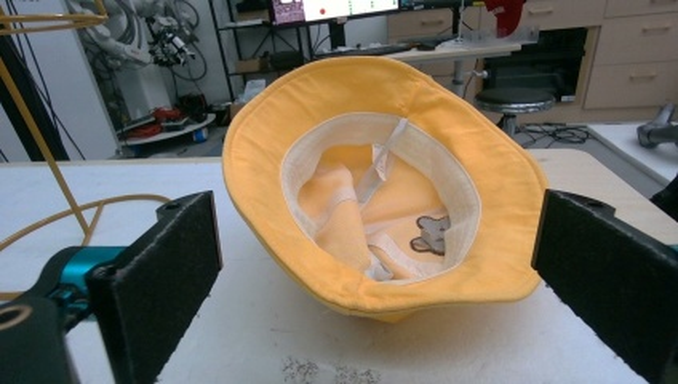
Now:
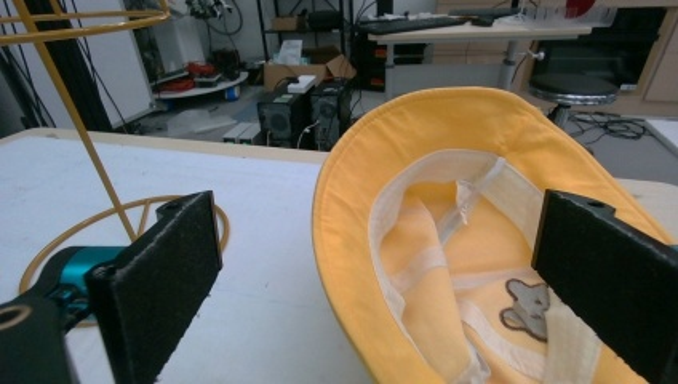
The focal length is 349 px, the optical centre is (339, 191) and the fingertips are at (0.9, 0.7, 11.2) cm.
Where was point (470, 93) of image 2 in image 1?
[364, 61]
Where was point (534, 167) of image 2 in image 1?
[431, 123]
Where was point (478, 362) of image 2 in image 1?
[381, 267]
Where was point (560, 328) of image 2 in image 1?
[452, 239]
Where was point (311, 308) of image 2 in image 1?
[248, 259]
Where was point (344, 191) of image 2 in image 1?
[256, 136]
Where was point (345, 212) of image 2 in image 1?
[255, 150]
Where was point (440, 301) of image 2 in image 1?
[348, 224]
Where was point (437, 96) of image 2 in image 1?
[334, 64]
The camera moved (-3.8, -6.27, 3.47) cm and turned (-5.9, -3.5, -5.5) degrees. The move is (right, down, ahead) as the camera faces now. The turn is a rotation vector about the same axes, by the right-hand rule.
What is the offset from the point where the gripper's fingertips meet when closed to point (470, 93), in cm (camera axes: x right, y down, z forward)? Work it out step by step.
In image 1: (364, 61)
Lens distortion: small
With the camera's turn undone = (364, 61) rotated by (5.9, 3.5, 5.5) degrees = (402, 21)
Disparity in y = 21 - 93 = -72 px
Pixels from centre = 21 - 191 = -170 px
Depth = (focal length × move down - pixels from centre × move ahead) / disparity = (349 × (-6.27) - (-170) × 3.47) / (-72) = (-2188.23 - (-589.9)) / (-72) = -1598.33 / (-72) = 22.2 cm
Right of the camera = (x - centre x) × depth / focal length = (470 - 339) × 22.2 / 349 = 8.3 cm
Down from the camera = (y - centre y) × depth / focal length = (93 - 191) × 22.2 / 349 = -6.2 cm
Offset = (right, down, depth) - fingertips = (8.3, -6.2, 22.2) - (0.9, 0.7, 11.2) = (7.4, -6.9, 11.0) cm
Would closing now pinch that exact spot? no
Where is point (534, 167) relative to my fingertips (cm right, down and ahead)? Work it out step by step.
In image 1: (431, 123)
Lens distortion: small
With the camera's turn undone = (431, 123) rotated by (5.9, 3.5, 5.5) degrees = (465, 94)
Disparity in y = 94 - 167 = -73 px
Pixels from centre = 94 - 191 = -97 px
Depth = (focal length × move down - pixels from centre × move ahead) / disparity = (349 × (-6.27) - (-97) × 3.47) / (-73) = (-2188.23 - (-336.59)) / (-73) = -1851.64 / (-73) = 25.4 cm
Right of the camera ≈ 14.4 cm
Down from the camera ≈ -1.8 cm
Offset = (right, down, depth) - fingertips = (14.4, -1.8, 25.4) - (0.9, 0.7, 11.2) = (13.5, -2.5, 14.2) cm
Would closing now pinch that exact spot? no
